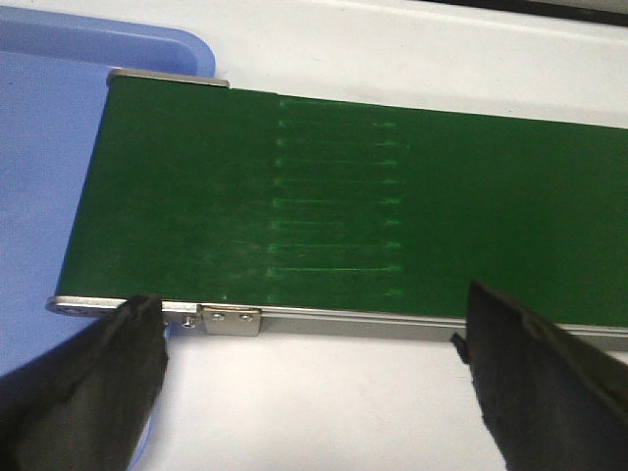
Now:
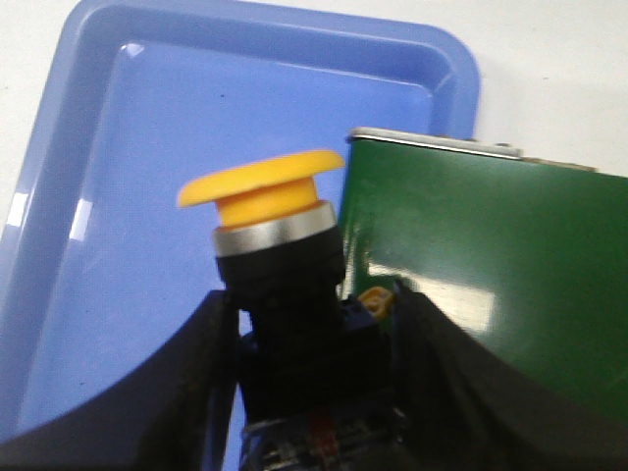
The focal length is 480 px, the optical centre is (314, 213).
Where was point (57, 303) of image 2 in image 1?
out of view
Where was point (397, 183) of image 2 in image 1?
[144, 103]
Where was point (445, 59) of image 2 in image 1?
[190, 50]
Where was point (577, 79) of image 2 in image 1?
[287, 74]
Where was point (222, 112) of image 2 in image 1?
[9, 95]
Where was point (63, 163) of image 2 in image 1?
out of view
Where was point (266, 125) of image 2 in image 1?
[50, 103]
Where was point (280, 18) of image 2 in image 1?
[60, 21]
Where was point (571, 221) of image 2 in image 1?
[264, 120]
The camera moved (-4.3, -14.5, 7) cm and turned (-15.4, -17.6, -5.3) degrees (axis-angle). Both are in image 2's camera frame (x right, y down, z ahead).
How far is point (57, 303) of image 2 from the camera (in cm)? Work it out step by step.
In image 1: out of view, so can't triangulate
Estimated depth ≈ 30.7 cm
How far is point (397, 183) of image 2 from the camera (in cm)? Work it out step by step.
In image 1: (144, 103)
Lens distortion: small
With the camera's turn undone = (144, 103) rotated by (15.4, 17.6, 5.3) degrees = (307, -45)
Parallax in y = -45 - 183 = -228 px
Pixels from centre = -45 - 213 = -258 px
Depth = (focal length · move down - pixels from centre · move ahead) / parallax = (480 · (-14.5) - (-258) · 7) / (-228) = (-6960 - (-1806)) / (-228) = -5154 / (-228) = 22.6 cm
